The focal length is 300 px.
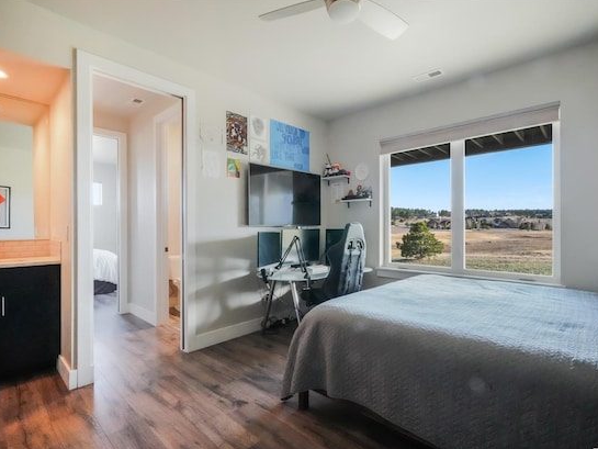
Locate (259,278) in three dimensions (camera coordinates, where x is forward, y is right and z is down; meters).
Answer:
(3.37, -0.43, 0.59)

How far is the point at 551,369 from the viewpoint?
1030 millimetres

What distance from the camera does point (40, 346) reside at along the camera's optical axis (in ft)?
7.81

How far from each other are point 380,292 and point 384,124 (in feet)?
7.35

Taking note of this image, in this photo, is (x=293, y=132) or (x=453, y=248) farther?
(x=293, y=132)

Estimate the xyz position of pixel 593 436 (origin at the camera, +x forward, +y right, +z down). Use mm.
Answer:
(919, 938, 675)

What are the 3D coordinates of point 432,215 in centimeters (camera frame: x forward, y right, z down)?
(332, 149, -10)

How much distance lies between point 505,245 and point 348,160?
2.01 m

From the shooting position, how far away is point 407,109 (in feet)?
10.9

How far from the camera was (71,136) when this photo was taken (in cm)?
217

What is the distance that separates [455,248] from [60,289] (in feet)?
11.7

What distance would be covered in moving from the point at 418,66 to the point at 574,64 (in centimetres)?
119

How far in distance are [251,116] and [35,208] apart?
83.0 inches

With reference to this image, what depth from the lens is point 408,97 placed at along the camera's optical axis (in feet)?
10.8

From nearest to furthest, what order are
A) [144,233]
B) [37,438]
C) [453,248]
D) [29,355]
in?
[37,438]
[29,355]
[453,248]
[144,233]

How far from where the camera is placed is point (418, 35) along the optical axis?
88.4 inches

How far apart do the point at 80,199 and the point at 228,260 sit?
1326 millimetres

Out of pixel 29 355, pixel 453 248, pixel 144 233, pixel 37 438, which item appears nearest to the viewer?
pixel 37 438

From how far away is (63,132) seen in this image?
2.33 m

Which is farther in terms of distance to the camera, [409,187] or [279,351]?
[409,187]

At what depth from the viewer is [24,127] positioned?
2814 mm

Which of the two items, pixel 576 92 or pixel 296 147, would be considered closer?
pixel 576 92

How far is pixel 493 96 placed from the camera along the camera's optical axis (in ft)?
9.02
